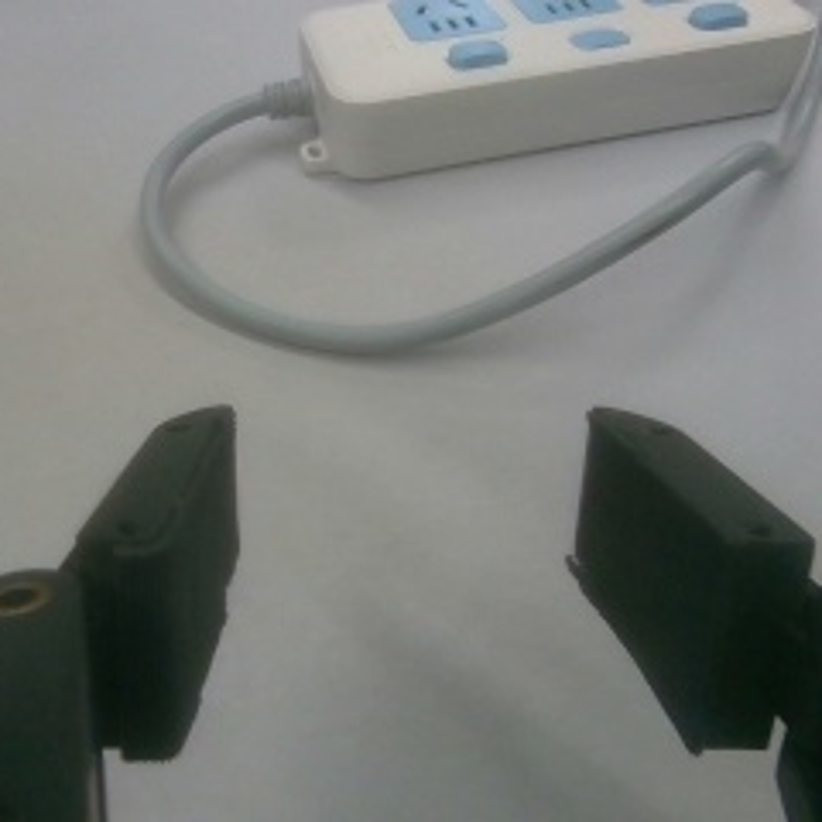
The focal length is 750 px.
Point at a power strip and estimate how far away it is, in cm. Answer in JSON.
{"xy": [453, 80], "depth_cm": 23.1}
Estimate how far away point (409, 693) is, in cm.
14.3
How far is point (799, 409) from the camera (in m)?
0.180
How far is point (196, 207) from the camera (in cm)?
24.4
